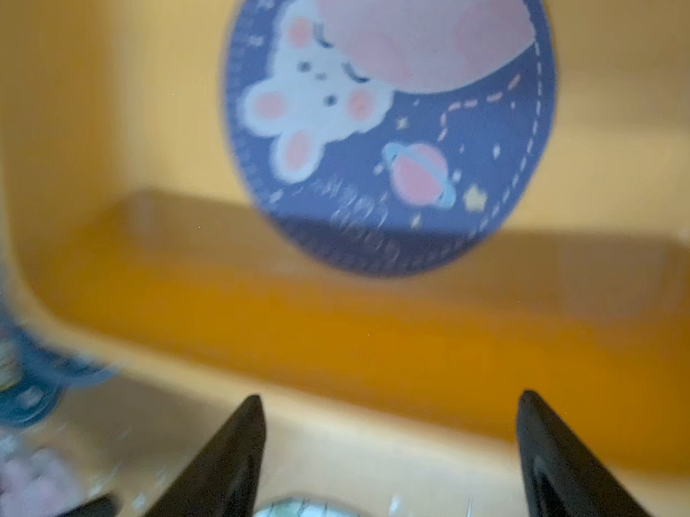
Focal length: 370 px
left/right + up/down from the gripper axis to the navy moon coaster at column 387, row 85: 0.003 m right, 0.053 m up
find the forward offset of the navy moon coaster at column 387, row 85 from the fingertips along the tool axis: About 0.133 m
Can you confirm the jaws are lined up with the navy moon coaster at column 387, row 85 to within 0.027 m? No
